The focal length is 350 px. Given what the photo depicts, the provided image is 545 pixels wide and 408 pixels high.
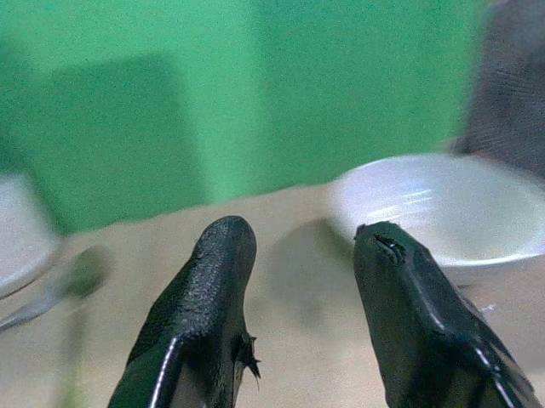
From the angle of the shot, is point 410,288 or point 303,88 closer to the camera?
point 410,288

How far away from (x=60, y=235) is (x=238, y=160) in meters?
0.227

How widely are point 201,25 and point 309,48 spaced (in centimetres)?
11.3

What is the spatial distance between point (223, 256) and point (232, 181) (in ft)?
1.178

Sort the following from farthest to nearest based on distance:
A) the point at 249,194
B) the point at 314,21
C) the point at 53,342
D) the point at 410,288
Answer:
the point at 249,194, the point at 314,21, the point at 53,342, the point at 410,288

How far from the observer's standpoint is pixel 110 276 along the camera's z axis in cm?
34.7

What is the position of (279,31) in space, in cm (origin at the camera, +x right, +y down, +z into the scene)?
(0.5, -17.7, 35.3)

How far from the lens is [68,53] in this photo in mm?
328

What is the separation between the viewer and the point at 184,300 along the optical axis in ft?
0.204

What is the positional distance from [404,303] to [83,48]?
373 millimetres

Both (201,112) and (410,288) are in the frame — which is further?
(201,112)

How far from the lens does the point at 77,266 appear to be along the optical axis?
0.365 metres

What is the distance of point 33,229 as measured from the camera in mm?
331

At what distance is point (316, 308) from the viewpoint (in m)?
0.284

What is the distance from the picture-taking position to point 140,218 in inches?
16.83

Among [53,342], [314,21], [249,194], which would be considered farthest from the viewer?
[249,194]

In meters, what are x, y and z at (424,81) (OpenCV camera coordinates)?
(0.178, -0.147, 0.410)

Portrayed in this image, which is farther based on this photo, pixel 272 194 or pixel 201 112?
pixel 272 194

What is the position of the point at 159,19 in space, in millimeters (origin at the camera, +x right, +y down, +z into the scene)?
(-109, -176, 327)

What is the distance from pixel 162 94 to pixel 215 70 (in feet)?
0.201

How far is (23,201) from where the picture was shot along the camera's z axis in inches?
12.72

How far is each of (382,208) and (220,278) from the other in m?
0.302

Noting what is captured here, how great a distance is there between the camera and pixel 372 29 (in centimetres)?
36.9
